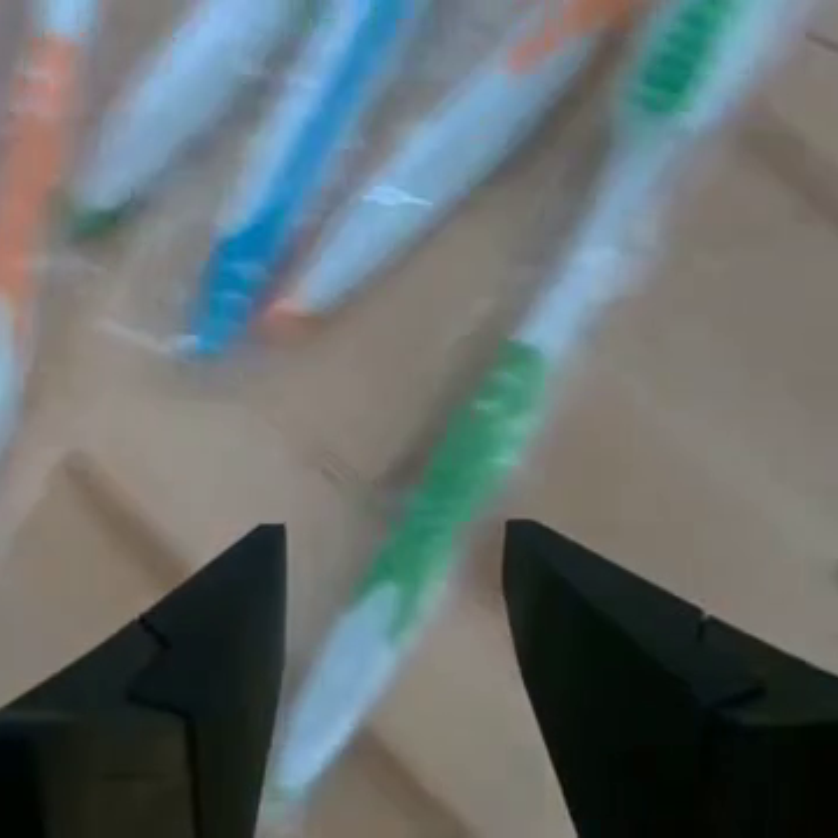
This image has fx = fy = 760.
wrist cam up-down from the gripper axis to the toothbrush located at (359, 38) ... Up 70 millimetres
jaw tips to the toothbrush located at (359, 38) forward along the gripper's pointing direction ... 31 millimetres
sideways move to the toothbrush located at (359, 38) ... Left 7 millimetres
